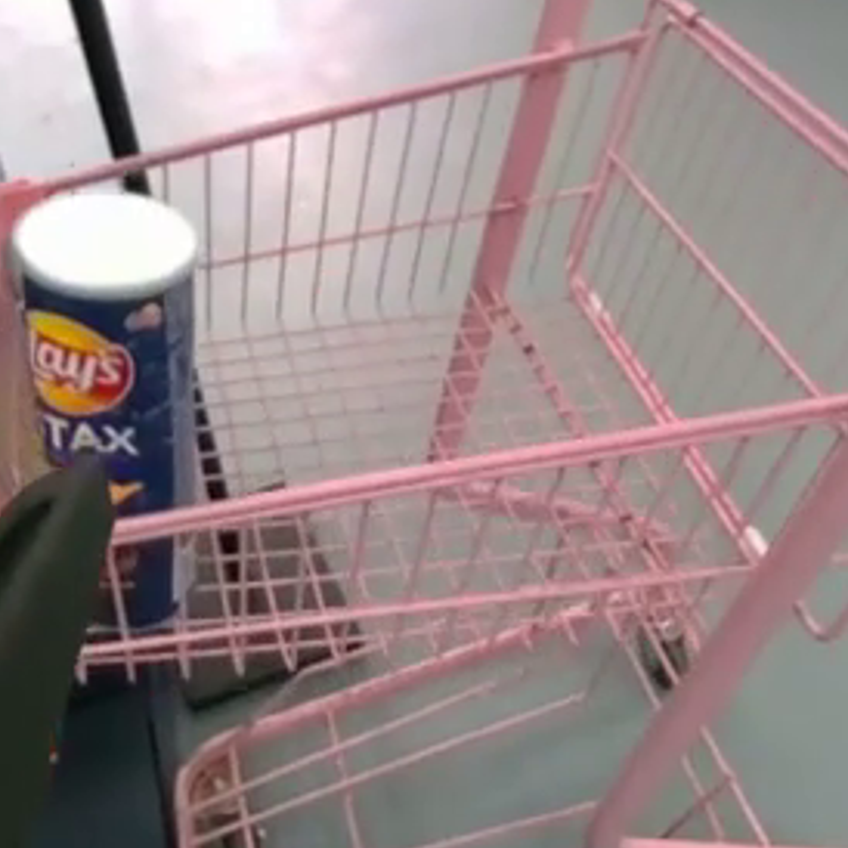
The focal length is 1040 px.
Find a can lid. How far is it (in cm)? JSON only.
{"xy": [106, 246], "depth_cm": 39.9}
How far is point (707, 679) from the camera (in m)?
0.547
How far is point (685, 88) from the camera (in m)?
2.240
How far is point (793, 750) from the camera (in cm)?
111.1
